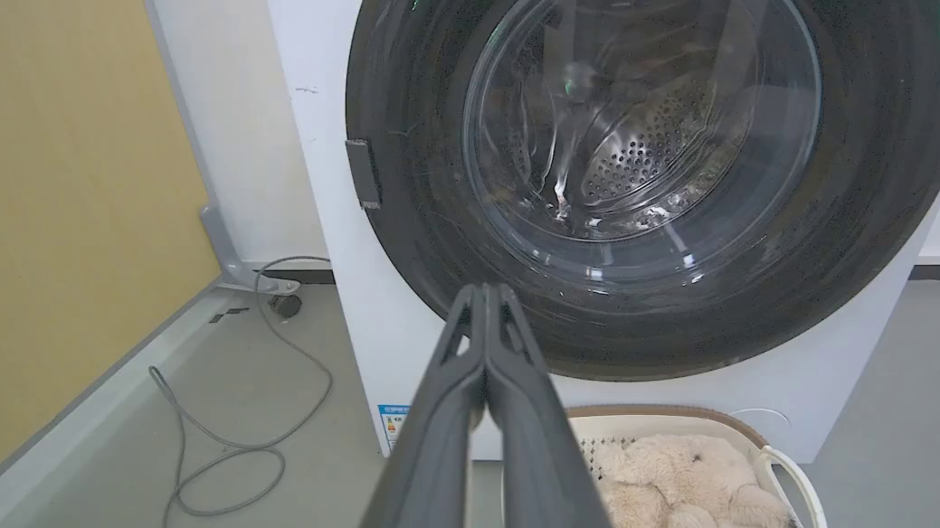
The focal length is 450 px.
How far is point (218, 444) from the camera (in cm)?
74.1
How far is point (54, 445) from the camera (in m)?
0.70
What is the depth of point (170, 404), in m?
0.83
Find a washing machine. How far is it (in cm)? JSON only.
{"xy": [641, 136], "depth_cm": 44.0}
